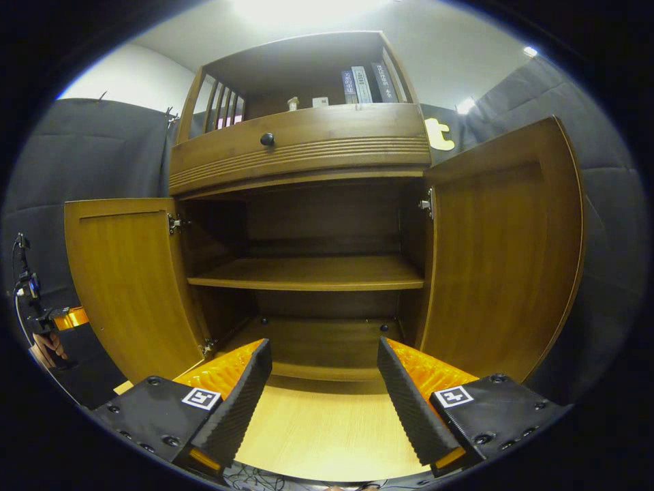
Prompt: What's the distance from my viewpoint to the spot at (340, 326)?
Response: 29.4in

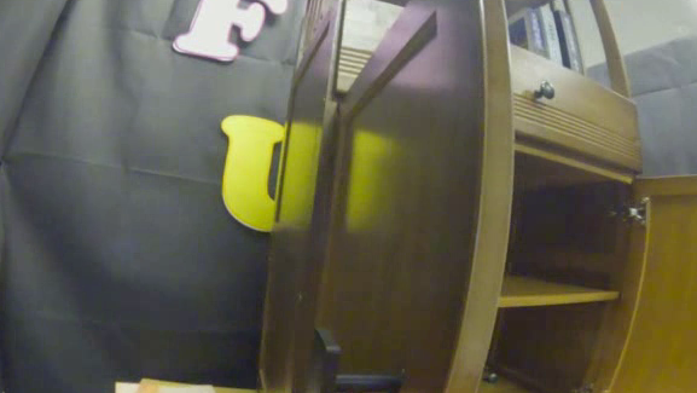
Prompt: What's the distance from my viewpoint to the spot at (375, 40)?
Response: 17.0in

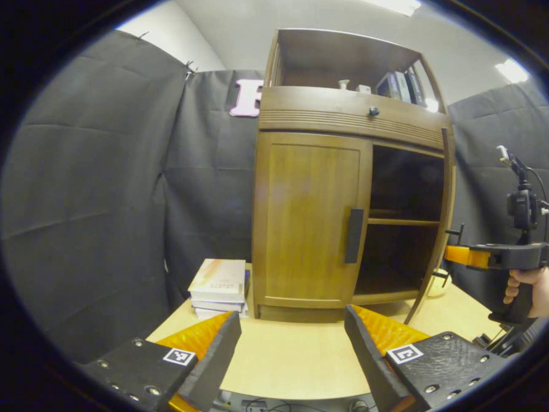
Prompt: What's the distance from my viewpoint to the spot at (154, 290)?
Response: 30.9in

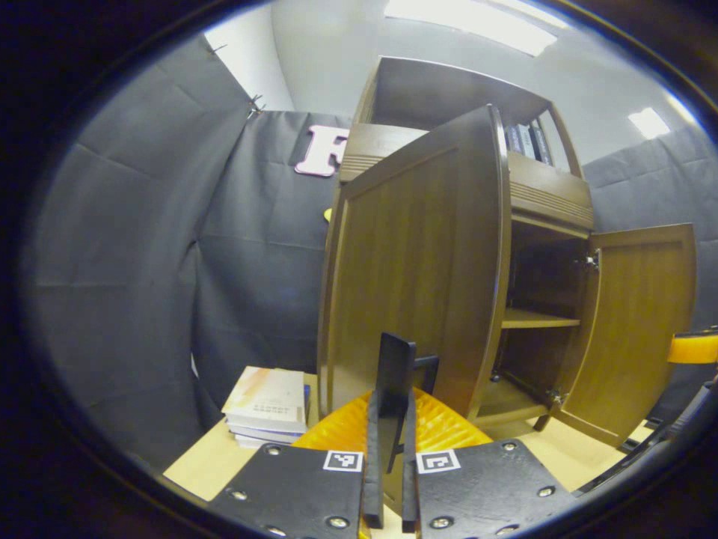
Prompt: What's the distance from my viewpoint to the spot at (504, 370)?
Response: 26.6in

